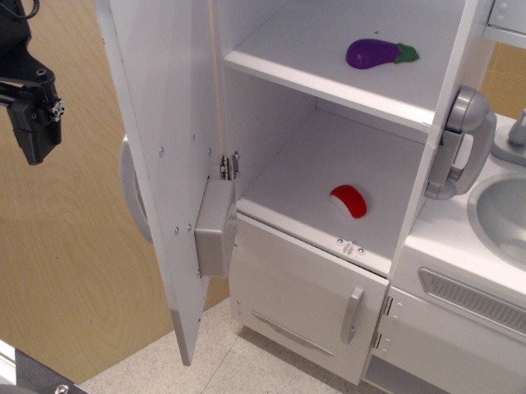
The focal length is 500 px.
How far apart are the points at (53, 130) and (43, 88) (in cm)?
4.8
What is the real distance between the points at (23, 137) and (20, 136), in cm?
0.2
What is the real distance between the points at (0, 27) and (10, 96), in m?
0.04
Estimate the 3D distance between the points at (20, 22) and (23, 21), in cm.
0.3
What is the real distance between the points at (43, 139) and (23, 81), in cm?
5.1
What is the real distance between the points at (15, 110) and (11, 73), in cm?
2.0
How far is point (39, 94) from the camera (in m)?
0.29
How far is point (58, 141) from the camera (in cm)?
32.9
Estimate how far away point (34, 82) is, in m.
0.27
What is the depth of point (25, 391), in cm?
25.6
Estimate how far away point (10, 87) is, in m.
0.30
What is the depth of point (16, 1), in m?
0.29
